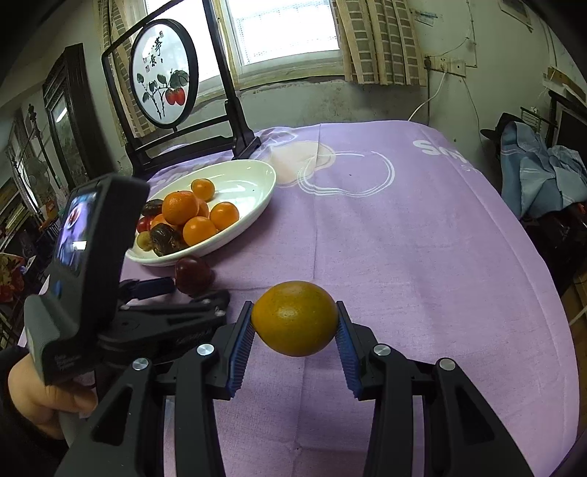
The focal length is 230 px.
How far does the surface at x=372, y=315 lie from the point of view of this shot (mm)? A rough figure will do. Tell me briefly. Approximately 164 millimetres.
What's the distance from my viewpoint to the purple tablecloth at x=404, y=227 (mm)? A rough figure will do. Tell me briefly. 221 millimetres.
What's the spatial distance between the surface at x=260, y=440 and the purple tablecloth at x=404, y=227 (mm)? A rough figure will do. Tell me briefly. Just about 235 millimetres.
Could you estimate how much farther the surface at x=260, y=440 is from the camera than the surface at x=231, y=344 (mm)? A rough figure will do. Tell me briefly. Roughly 31 millimetres.
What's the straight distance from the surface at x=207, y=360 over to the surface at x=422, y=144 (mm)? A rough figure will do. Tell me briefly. approx 459 millimetres
